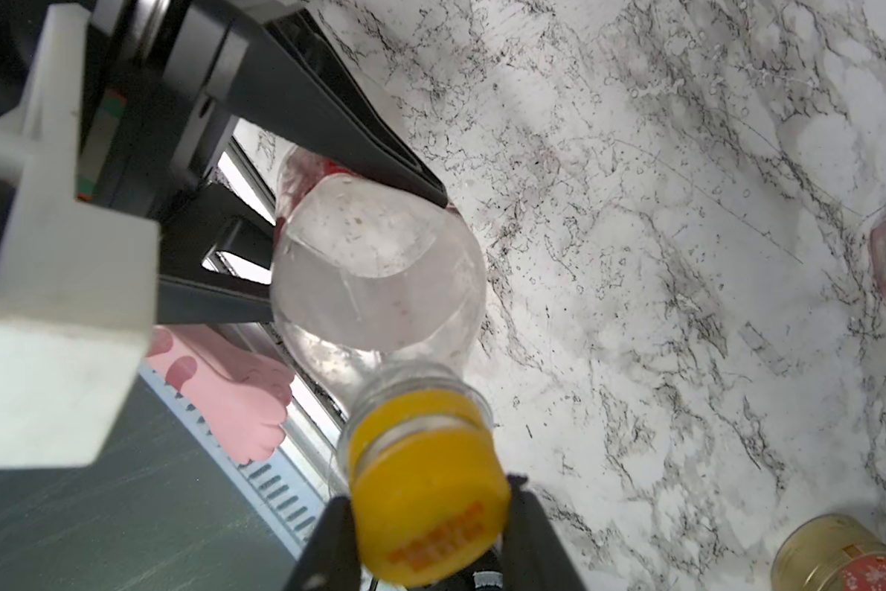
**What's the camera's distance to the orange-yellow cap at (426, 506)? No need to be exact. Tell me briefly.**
From the lens, the orange-yellow cap at (426, 506) is about 0.08 m away.

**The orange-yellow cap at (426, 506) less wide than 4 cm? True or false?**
True.

